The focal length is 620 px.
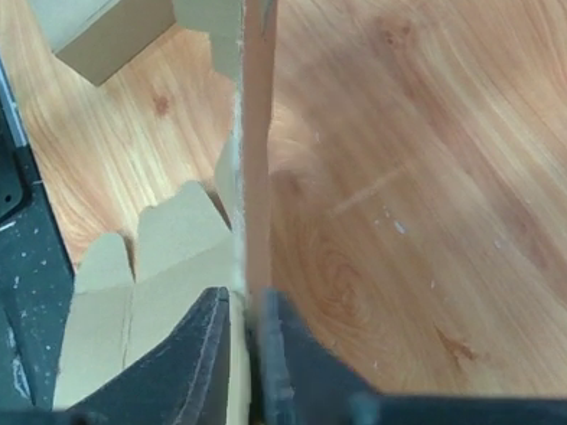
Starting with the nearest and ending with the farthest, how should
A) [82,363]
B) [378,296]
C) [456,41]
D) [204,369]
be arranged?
1. [204,369]
2. [378,296]
3. [456,41]
4. [82,363]

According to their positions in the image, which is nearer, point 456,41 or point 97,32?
point 456,41

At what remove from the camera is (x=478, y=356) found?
32.6 centimetres

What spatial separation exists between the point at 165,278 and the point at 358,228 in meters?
0.13

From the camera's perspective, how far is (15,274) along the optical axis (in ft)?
1.50

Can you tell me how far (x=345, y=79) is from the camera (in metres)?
0.40

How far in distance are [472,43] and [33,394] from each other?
367mm

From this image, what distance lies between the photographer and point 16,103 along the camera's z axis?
512mm

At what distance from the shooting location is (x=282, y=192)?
39.3cm

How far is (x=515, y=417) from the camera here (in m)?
0.03

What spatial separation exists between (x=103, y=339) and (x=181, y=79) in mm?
192

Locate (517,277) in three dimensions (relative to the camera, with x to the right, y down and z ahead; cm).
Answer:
(12.1, 3.4, 32.9)

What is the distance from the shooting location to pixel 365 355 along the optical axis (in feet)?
1.14

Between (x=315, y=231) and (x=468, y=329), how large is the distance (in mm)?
104

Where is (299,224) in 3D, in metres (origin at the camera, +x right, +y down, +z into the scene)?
(0.009, 0.007, 0.383)

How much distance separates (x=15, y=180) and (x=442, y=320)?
13.18 inches

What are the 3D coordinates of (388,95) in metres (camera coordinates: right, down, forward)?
(0.063, -0.071, 0.383)

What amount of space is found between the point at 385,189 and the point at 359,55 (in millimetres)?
92

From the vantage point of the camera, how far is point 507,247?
1.099 feet

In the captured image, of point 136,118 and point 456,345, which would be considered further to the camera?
point 136,118

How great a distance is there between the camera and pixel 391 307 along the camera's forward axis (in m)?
0.35

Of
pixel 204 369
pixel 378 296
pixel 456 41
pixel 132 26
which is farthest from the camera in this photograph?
pixel 132 26

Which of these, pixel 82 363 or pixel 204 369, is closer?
pixel 204 369
